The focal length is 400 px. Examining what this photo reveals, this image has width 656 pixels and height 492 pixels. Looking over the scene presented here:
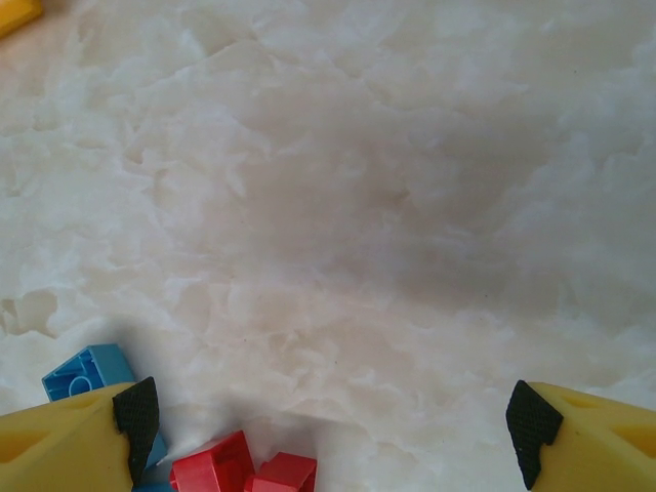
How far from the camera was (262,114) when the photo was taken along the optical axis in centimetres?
22.2

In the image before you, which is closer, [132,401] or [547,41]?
[132,401]

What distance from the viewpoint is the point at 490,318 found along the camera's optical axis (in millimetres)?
182

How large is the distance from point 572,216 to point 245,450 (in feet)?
0.613

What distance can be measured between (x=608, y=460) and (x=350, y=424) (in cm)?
13.8

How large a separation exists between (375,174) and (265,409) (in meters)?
0.128

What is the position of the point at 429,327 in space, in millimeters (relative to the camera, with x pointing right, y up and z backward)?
(47, -36, -186)

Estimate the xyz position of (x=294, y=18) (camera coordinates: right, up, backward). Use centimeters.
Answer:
(-1.9, 13.2, -22.8)

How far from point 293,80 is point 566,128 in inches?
5.52

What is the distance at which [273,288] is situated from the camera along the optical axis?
20.5cm

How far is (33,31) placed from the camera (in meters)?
0.268

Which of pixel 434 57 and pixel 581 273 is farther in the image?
pixel 434 57

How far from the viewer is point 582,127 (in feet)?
0.612

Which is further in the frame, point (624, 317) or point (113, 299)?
point (113, 299)

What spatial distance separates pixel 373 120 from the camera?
20.8 centimetres

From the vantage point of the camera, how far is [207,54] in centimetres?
23.6

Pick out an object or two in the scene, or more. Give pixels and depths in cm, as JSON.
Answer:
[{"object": "blue lego", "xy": [87, 374], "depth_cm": 19.5}]

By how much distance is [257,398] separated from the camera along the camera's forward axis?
0.648ft
